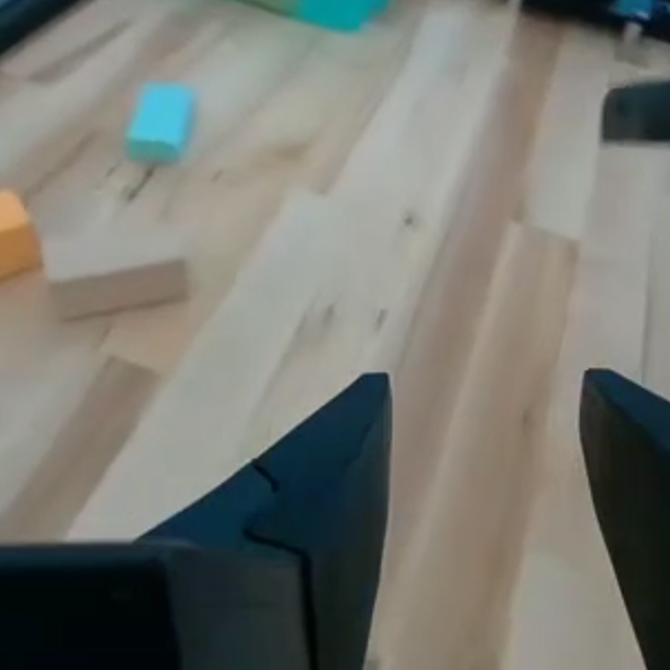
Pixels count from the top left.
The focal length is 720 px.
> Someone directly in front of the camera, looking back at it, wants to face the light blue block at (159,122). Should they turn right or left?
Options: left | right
right
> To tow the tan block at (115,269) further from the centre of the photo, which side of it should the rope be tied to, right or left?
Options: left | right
left
